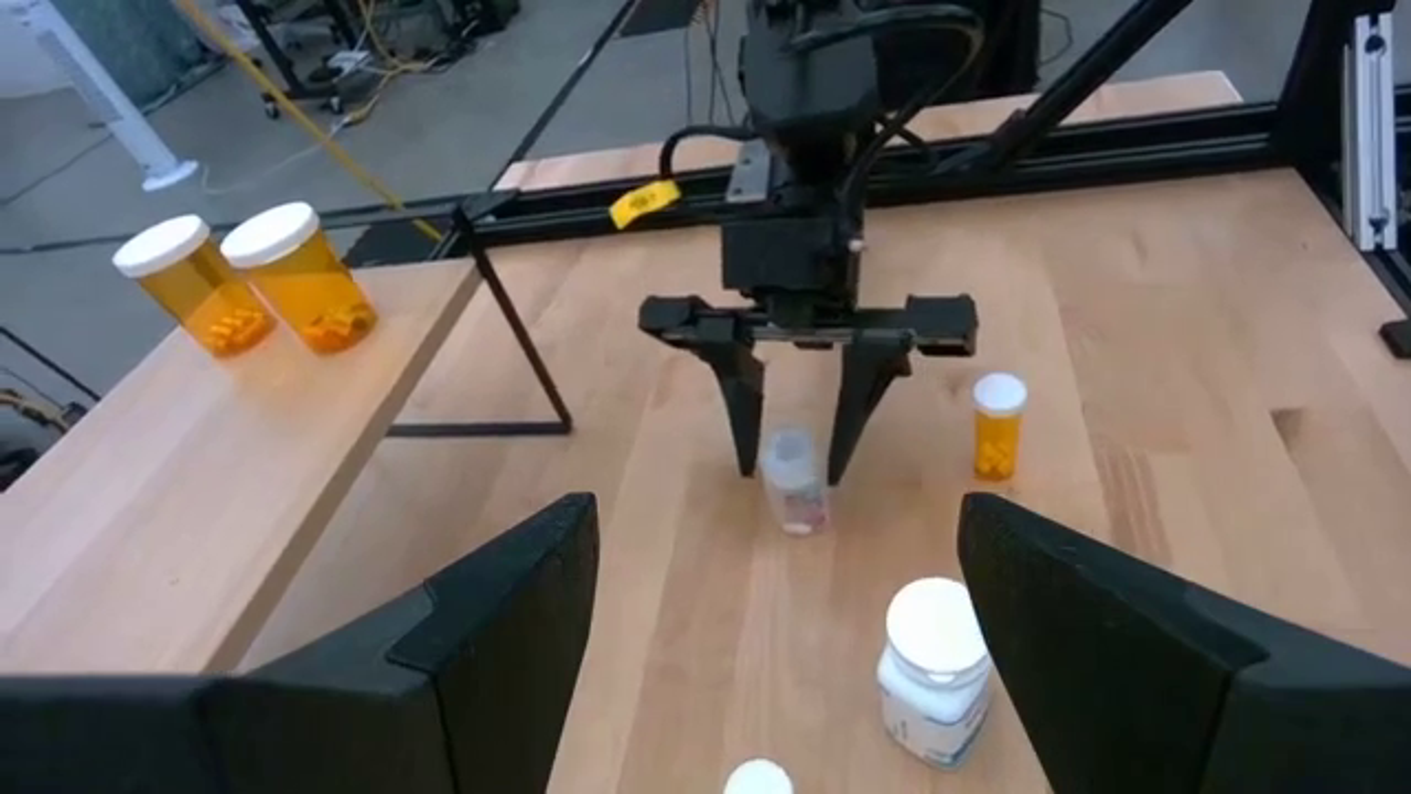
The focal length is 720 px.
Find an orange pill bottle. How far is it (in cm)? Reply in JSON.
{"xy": [276, 245], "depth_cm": 32.9}
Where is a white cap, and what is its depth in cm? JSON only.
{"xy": [173, 239], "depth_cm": 35.9}
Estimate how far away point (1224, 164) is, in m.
0.539
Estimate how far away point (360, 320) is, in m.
0.374
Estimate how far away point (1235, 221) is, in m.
0.502
